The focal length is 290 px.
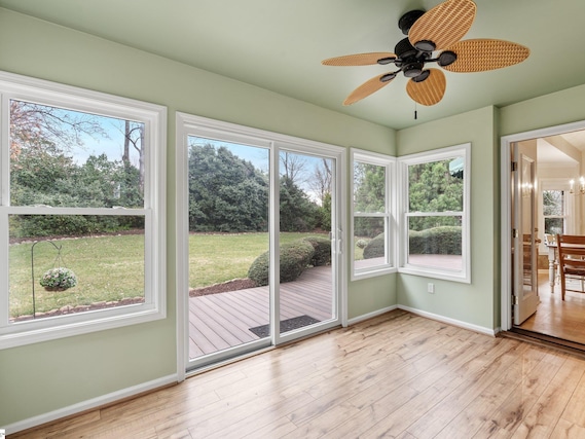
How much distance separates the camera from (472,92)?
9.21 ft

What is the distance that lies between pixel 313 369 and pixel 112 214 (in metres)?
2.05

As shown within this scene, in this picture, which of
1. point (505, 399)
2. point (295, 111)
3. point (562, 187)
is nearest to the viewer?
point (505, 399)

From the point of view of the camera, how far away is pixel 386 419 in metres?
1.89

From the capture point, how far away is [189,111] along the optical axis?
2477mm

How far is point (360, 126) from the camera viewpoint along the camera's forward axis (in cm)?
371

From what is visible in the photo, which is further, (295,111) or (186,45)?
(295,111)

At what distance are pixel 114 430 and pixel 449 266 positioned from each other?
3.63 metres

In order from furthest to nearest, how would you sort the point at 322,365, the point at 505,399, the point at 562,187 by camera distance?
1. the point at 562,187
2. the point at 322,365
3. the point at 505,399

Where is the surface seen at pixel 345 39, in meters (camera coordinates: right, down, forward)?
(0.38, -1.27, 2.05)

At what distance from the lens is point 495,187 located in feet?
10.5

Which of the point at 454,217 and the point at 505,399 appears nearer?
the point at 505,399

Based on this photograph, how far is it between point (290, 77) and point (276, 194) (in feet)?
3.60

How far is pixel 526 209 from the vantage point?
356 centimetres

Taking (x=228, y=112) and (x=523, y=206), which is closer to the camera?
(x=228, y=112)

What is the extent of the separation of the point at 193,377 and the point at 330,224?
2.08 metres

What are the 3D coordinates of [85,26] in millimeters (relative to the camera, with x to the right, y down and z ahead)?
(-1365, -1280, 1995)

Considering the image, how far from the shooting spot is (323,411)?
1.99 m

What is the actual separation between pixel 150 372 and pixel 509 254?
3740mm

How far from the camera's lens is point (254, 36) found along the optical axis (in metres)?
2.05

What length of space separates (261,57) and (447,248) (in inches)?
121

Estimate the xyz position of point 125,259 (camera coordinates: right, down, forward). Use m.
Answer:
(-1.26, 0.30, 2.28)

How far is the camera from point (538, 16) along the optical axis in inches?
68.3
